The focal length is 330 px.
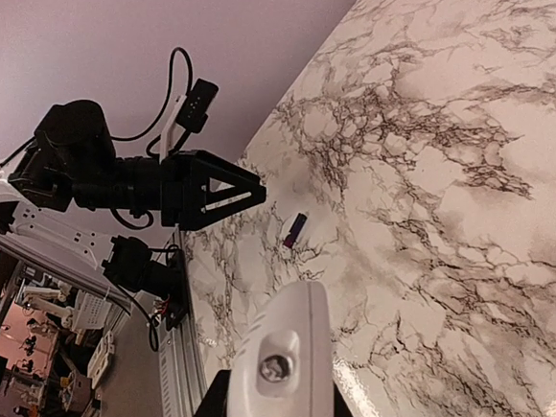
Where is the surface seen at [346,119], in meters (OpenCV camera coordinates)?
(0.093, -0.119, 0.428)

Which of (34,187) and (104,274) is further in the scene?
(104,274)

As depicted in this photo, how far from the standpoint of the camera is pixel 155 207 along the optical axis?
0.323 meters

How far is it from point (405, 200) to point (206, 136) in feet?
1.770

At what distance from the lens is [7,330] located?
8.815ft

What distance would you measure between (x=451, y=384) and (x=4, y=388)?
3587 millimetres

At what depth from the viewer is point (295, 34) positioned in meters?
0.693

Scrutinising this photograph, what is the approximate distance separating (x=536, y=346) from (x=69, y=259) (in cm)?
91.4

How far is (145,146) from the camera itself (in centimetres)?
68.2

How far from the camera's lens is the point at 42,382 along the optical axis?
2.277m

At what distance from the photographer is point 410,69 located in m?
0.364

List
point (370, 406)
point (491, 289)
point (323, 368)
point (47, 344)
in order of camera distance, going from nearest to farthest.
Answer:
point (323, 368), point (491, 289), point (370, 406), point (47, 344)

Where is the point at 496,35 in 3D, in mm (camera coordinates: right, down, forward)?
(236, -185, 269)

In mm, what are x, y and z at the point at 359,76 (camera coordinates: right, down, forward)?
(123, -195, 454)

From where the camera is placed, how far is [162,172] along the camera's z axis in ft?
0.972

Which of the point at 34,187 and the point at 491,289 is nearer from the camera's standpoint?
the point at 491,289

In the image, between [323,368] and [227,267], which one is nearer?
[323,368]

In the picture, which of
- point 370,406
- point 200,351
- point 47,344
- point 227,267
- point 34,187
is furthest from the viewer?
point 47,344

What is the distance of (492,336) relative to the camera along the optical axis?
0.170 meters

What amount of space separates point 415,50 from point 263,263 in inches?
13.60

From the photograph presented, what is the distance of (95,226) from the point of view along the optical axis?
716 mm

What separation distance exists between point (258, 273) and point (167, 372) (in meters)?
0.251

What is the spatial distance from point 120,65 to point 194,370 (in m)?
0.603
